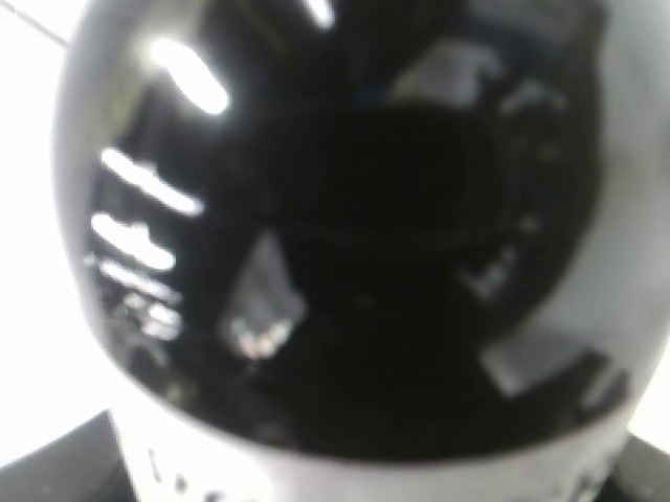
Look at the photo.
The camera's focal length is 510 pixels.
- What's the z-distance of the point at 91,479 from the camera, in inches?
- In this image, the depth of the point at 91,479 is roughly 2.6in.
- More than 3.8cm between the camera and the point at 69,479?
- yep
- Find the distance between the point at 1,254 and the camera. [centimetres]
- The range from the camera to the point at 1,254 is 37.1cm.
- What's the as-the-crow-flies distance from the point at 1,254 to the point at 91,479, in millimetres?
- The point at 91,479 lies at a distance from the point at 1,254 of about 371mm.
